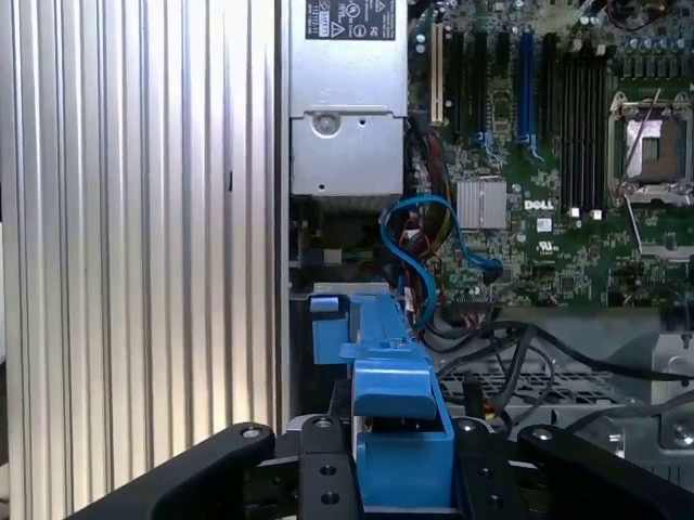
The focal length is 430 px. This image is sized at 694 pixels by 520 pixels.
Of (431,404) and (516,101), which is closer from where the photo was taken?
(431,404)

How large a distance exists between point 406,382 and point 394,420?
0.011 meters

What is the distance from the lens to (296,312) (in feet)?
0.849

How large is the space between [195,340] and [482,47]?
370 mm

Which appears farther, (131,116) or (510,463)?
(131,116)

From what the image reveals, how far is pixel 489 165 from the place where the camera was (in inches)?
15.02

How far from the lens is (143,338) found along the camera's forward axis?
40.0 cm

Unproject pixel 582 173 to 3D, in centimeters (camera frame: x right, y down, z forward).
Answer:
(21.2, -8.3, 38.2)

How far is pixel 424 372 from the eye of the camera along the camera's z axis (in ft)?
0.379

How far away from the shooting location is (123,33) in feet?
1.288

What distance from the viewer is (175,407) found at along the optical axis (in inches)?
15.79

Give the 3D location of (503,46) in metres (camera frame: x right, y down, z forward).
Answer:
(0.138, -0.192, 0.372)

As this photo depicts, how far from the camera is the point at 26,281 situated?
402 mm

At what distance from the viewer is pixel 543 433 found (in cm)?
11.2

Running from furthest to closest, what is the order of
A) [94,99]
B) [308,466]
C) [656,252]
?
[94,99] > [656,252] > [308,466]

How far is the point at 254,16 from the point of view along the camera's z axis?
1.301 ft

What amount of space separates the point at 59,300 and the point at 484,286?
1.291 feet

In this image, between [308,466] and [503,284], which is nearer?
[308,466]

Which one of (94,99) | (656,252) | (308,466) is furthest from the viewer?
(94,99)

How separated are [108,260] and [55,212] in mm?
66

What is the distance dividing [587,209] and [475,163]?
10.8 centimetres

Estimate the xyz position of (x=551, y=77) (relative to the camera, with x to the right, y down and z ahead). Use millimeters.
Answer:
(181, -166, 374)

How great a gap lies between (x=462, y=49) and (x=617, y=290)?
0.259m
